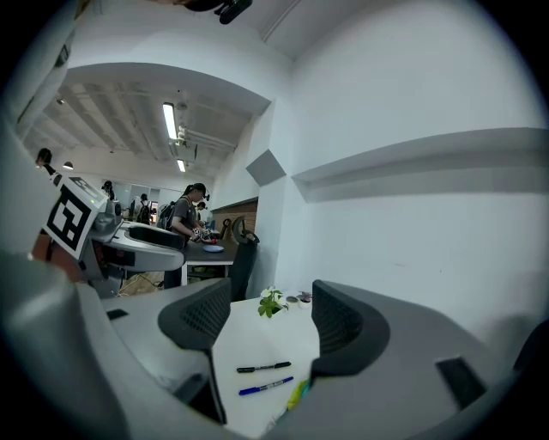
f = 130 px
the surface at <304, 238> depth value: 875 millimetres
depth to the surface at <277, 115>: 780 millimetres
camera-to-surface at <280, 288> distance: 793 millimetres
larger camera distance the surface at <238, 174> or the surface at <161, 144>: The surface at <161, 144>
